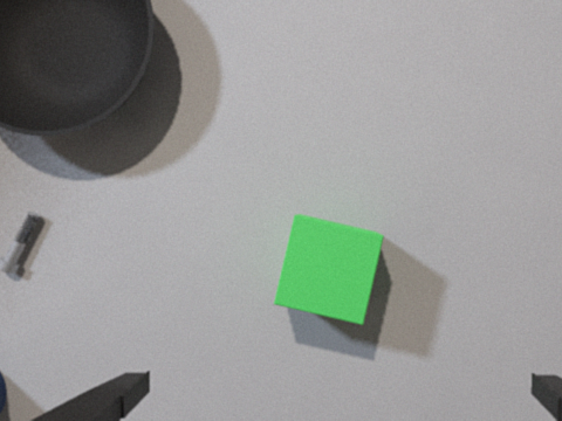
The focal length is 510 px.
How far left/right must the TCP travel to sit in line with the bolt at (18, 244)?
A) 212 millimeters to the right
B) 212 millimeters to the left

B)

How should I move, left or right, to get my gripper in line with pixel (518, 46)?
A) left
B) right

B)

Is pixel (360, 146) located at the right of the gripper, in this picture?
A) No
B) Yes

B)

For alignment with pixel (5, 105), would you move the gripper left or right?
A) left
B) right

A)

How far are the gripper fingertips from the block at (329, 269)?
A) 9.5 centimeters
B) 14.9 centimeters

B)

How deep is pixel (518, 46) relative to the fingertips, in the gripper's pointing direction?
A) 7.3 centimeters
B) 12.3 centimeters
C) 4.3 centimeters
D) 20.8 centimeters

D)

